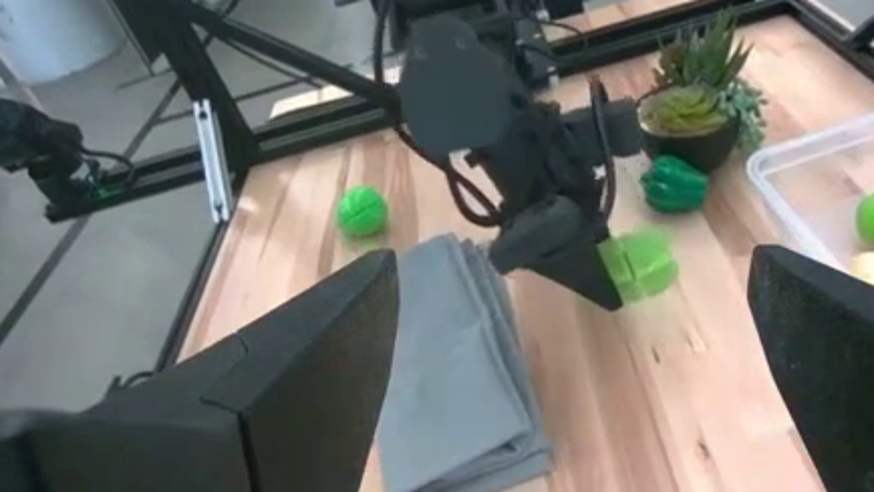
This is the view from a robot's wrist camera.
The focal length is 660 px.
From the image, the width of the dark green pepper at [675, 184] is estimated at 5.5 cm.
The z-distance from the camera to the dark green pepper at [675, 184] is 56.9 cm.
